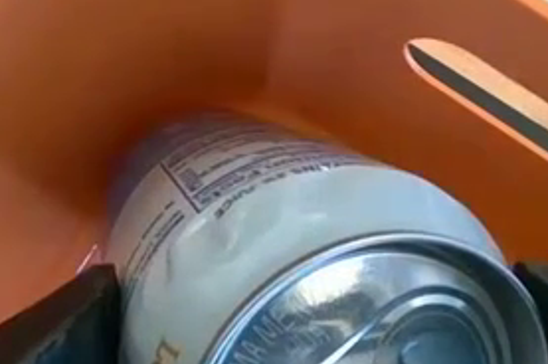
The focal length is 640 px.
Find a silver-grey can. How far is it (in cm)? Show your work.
Position in the image: (325, 335)
Edge pixels: (121, 335), (543, 335)
Size in the image = 543 − 121 = 422 px
Physical size ≈ 6.0 cm
Depth = focal length × physical size ÷ size in the image = 640 × 6.0 ÷ 422 = 9.1 cm
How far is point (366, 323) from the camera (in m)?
0.084
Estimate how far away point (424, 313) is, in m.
0.086
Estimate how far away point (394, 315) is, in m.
0.085
